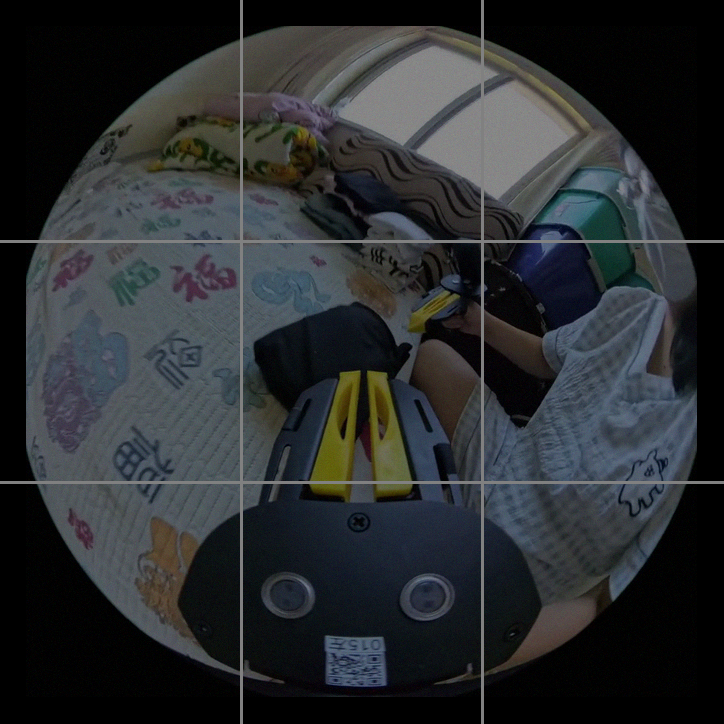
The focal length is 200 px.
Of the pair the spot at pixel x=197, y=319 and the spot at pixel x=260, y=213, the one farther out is the spot at pixel x=260, y=213.
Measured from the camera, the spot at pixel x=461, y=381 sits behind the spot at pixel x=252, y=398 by 19.9cm.
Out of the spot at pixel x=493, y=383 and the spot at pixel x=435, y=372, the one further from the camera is the spot at pixel x=493, y=383.
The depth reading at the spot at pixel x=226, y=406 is 18.0cm.
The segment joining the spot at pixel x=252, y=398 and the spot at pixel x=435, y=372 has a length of 37.3cm.
